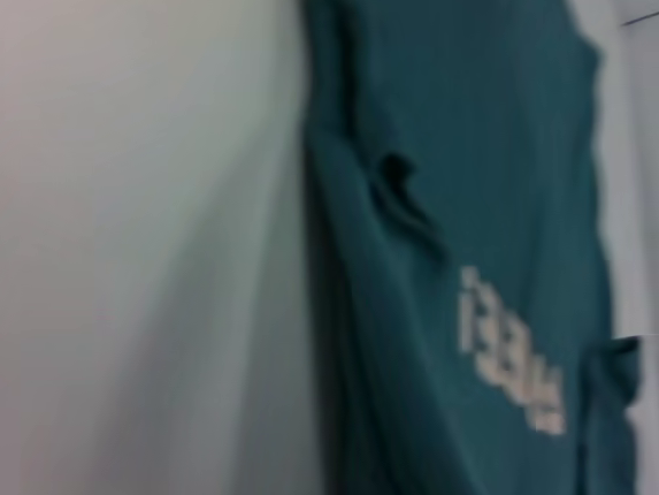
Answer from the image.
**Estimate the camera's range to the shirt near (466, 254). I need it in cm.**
37.7cm

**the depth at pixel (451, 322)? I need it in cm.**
34.4cm

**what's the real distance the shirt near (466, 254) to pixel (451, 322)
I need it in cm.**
4.8cm

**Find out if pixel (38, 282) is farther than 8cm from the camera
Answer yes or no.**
yes

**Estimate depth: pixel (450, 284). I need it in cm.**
35.0cm

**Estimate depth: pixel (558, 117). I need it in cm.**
61.7cm

